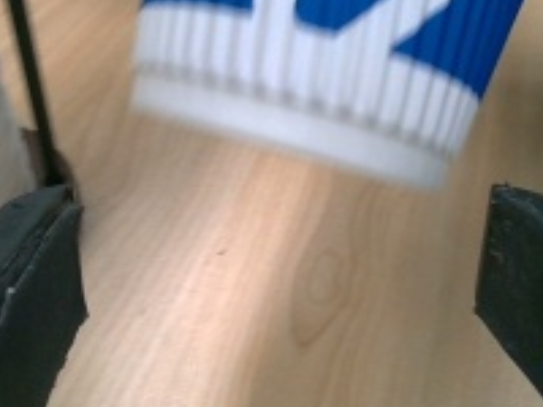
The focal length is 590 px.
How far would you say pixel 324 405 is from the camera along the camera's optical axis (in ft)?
0.659

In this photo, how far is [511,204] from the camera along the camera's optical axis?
0.095 metres

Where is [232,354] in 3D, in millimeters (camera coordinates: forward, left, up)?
(209, 14, -53)

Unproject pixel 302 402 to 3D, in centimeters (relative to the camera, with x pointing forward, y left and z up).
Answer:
(20.1, -1.0, -6.7)

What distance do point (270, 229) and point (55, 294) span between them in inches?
6.46

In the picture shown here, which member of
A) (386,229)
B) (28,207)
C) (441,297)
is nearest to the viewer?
(28,207)

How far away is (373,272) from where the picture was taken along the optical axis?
0.241m

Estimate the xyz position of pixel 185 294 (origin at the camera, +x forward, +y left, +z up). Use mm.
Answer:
(222, 33, -34)

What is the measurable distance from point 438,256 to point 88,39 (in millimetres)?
215

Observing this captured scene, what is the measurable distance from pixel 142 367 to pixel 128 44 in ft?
0.619

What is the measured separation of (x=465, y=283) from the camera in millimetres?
242

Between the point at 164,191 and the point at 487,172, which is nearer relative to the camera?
the point at 164,191

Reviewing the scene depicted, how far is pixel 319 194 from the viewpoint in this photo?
0.265m

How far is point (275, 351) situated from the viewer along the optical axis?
212mm

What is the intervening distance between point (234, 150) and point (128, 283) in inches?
3.37

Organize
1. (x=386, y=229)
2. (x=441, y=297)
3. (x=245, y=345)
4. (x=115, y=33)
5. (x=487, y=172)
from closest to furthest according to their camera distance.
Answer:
(x=245, y=345), (x=441, y=297), (x=386, y=229), (x=487, y=172), (x=115, y=33)

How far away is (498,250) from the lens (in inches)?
3.91

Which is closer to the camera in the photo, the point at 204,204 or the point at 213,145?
the point at 204,204

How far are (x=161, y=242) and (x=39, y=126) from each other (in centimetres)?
6.6

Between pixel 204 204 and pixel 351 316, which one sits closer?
pixel 351 316

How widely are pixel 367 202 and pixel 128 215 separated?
105 mm

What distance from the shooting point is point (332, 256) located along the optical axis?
24.4 cm

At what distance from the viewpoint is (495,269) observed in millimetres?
100
